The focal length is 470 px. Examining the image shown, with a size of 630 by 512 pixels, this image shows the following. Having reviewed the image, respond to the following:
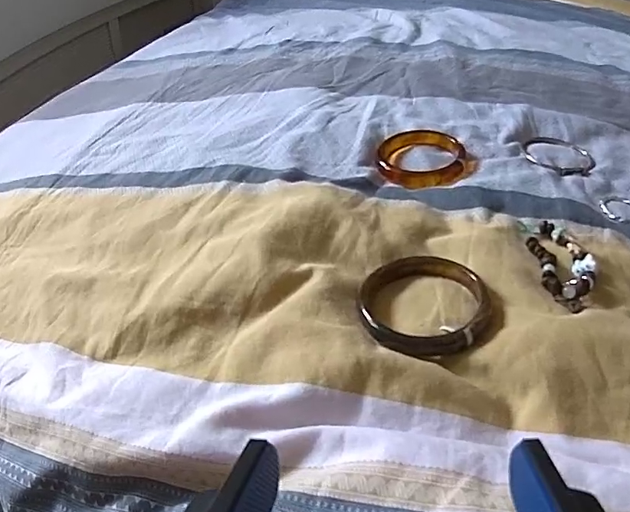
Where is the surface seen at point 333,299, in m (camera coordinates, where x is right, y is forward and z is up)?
(0.010, 0.264, -0.024)

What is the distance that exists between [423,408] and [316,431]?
5.1 centimetres

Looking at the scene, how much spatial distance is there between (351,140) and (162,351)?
0.249 meters

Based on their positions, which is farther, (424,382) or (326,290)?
(326,290)

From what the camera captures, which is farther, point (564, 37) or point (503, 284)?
point (564, 37)

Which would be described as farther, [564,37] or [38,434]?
[564,37]

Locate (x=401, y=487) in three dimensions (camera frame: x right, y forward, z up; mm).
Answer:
(31, 164, -89)

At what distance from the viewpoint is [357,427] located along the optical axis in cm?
20.1

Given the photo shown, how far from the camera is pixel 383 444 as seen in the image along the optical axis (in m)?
0.187

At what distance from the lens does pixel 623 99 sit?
1.575 ft

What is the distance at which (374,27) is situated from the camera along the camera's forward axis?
0.788 metres

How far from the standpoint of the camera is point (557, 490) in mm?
78

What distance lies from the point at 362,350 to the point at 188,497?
11.2cm

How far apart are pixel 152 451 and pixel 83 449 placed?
4.2 cm

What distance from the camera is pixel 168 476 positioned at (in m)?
0.195

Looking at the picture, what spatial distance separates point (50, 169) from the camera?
485 mm

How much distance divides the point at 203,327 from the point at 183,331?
13 millimetres

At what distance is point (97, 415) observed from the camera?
0.220 metres

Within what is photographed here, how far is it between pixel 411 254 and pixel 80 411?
0.216 m

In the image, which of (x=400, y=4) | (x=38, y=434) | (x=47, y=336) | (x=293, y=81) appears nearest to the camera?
(x=38, y=434)

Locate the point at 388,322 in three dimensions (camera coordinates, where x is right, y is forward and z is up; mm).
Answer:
(40, 253, -36)

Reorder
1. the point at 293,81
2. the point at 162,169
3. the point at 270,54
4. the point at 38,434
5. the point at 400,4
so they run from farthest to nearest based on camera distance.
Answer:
the point at 400,4
the point at 270,54
the point at 293,81
the point at 162,169
the point at 38,434

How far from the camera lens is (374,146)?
15.84 inches
